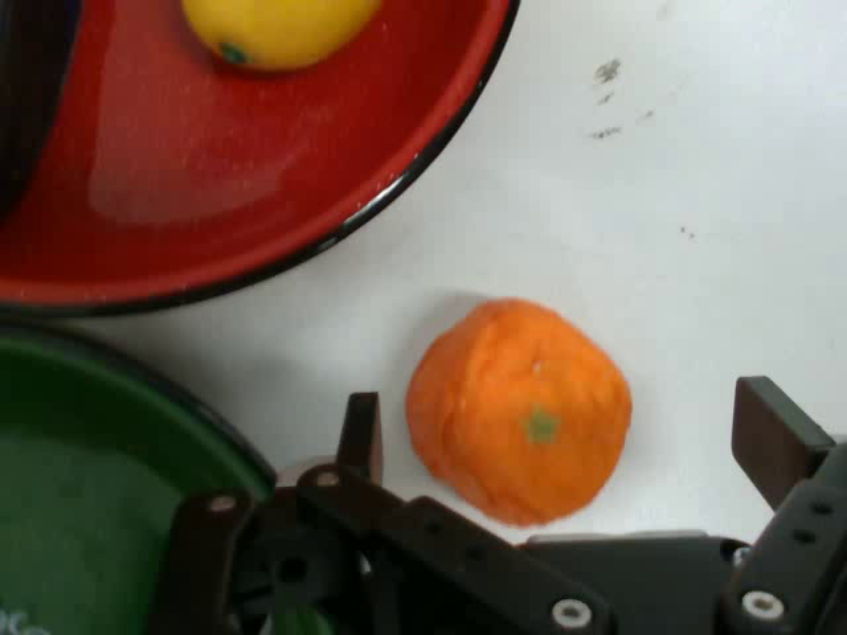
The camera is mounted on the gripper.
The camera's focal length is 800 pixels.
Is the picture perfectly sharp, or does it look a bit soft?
It looks a bit soft and slightly blurry, though everything is still easy to make out.
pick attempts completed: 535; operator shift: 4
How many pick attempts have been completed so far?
535 pick attempts have been completed.
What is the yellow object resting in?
The yellow object is resting in the red dish with the black rim.
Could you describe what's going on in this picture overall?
A dark gripper with two open fingers is positioned around an orange, roundish fruit-like object on a white surface. To the upper left is a red dish with a black rim holding a yellow item and something dark, and a green dish sits at the lower left.
What does the orange at (519, 406) measure across, in mm? Just the number.
64
